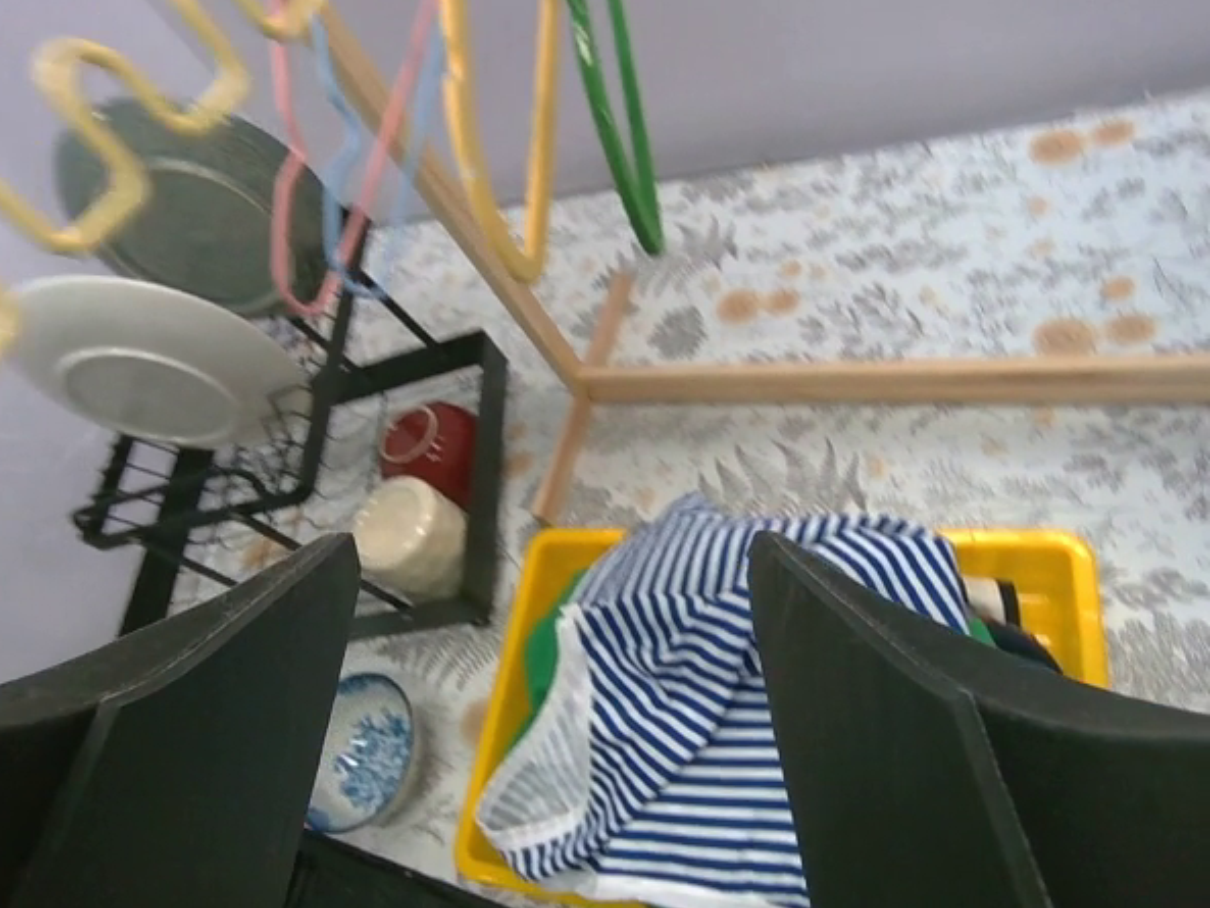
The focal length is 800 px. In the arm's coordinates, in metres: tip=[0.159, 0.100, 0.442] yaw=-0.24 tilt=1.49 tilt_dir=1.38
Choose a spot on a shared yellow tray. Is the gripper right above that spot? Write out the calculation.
Shared yellow tray: pixel (1049, 566)
Spot straight below the gripper: (888, 856)
Offset right in the image ≈ 0.126 m
Offset up in the image ≈ 0.140 m
Image right, in the arm's axes = (cos(yaw), sin(yaw)) = (cos(-0.24), sin(-0.24)) = (0.971, -0.238)
Image up, in the arm's axes = (-sin(yaw), cos(yaw)) = (0.238, 0.971)
Move = offset right × image right + offset up × image up = 0.126 × (0.971, -0.238) + 0.140 × (0.238, 0.971) = (0.156, 0.106) m
Target = tip + move = (0.159, 0.100) + (0.156, 0.106) = (0.315, 0.206) m
Length of the move = √(0.156² + 0.106²) = 0.189 m
Lined up (within 0.02 m)? 0.189 ≥ 0.02, so no
